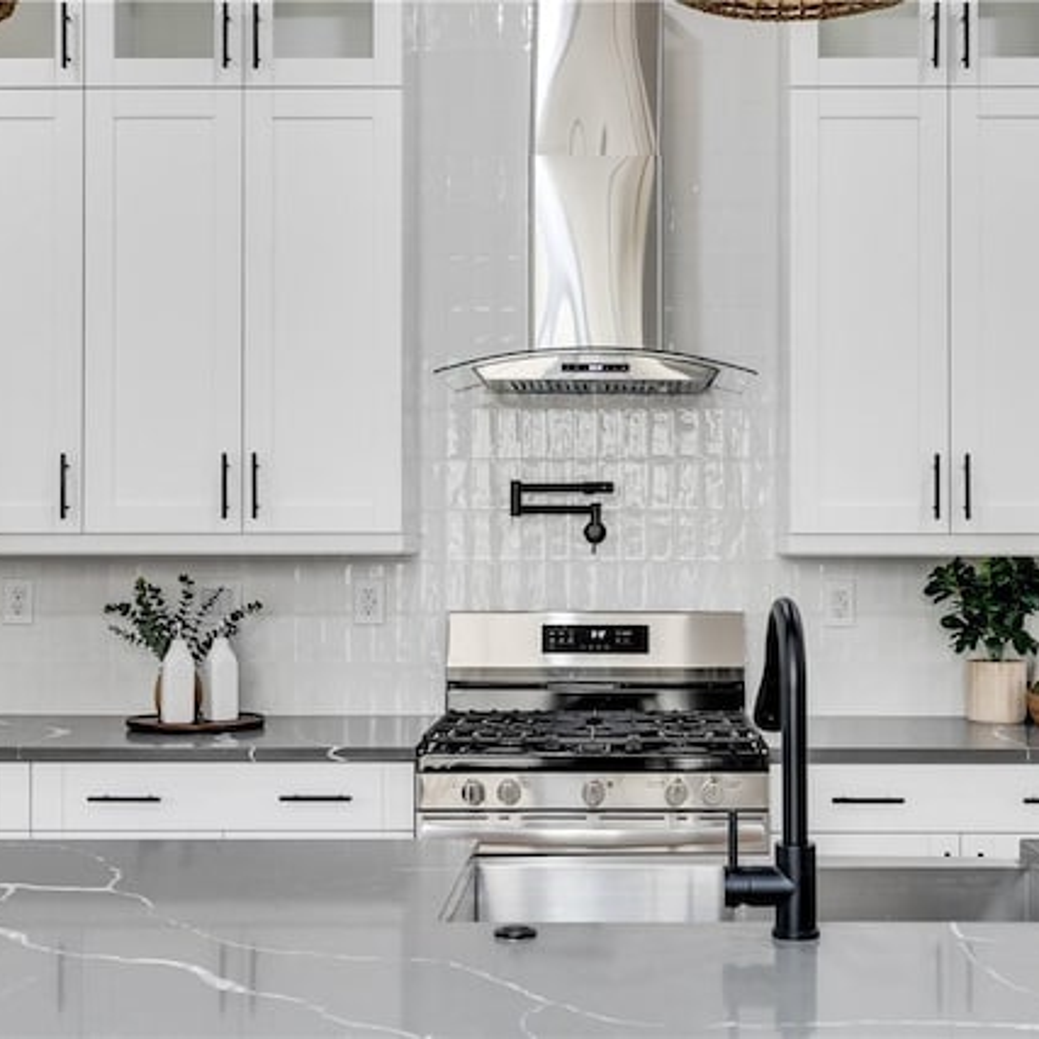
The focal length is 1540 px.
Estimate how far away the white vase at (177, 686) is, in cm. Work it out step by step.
Edge pixels: (177, 637), (176, 725)
Real size ≈ 20.4 cm
Apparent size = √((177 - 176)² + (725 - 637)²) = 88 px
Distance = focal length × real size / apparent size = 1540 × 20.4 / 88 = 357.0 cm
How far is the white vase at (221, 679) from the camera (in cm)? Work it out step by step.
Edge pixels: (221, 636), (221, 721)
Real size ≈ 20.2 cm
Apparent size = 721 - 636 = 85 px
Distance = focal length × real size / apparent size = 1540 × 20.2 / 85 = 366.0 cm
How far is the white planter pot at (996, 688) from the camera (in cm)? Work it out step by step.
Edge pixels: (996, 660), (996, 725)
Real size ≈ 15.8 cm
Apparent size = 725 - 660 = 65 px
Distance = focal length × real size / apparent size = 1540 × 15.8 / 65 = 374.3 cm
